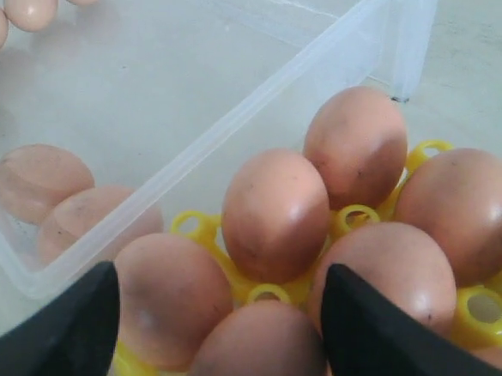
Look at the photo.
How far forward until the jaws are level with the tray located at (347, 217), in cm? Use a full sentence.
Looking down the gripper's axis, the fingertips are behind the tray located at (347, 217) by 4.7 centimeters.

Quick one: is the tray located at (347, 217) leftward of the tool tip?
No.

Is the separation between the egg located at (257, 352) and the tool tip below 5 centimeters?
Yes.

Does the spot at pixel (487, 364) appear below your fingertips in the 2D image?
Yes.

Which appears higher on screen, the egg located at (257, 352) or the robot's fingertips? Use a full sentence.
The robot's fingertips are higher in the image.

